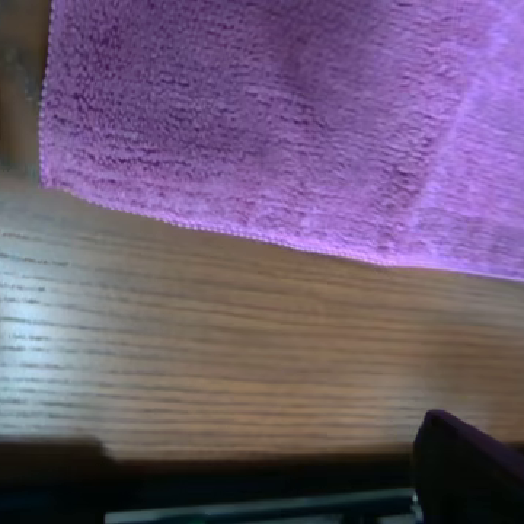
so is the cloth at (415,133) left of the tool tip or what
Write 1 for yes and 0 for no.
0
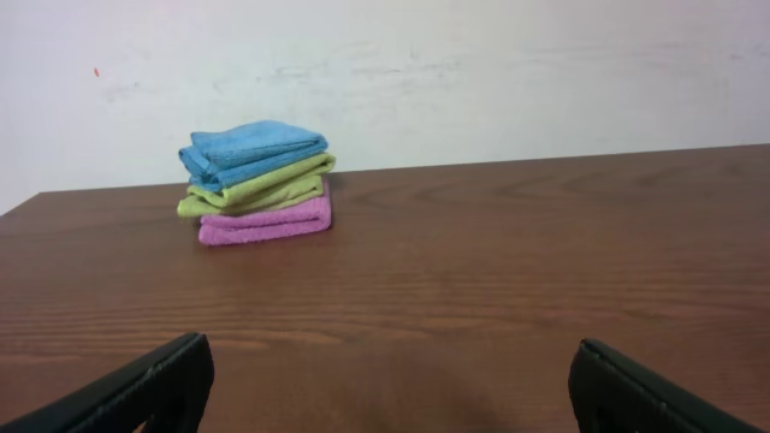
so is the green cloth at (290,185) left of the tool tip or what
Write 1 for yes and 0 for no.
1
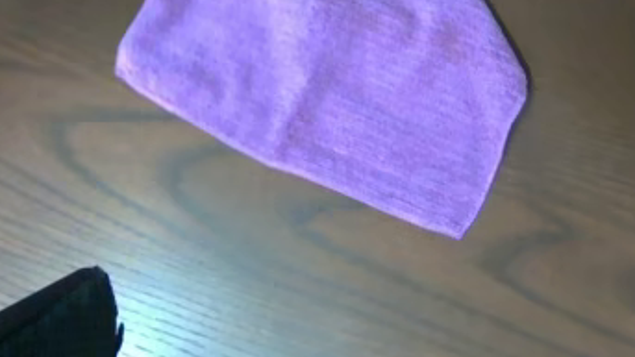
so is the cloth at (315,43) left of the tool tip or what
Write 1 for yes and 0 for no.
1
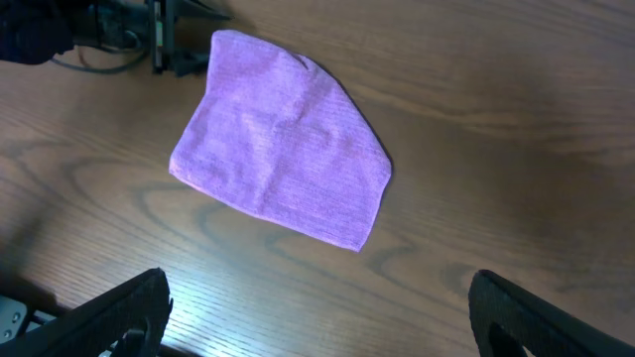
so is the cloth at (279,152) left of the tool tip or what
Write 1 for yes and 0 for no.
1
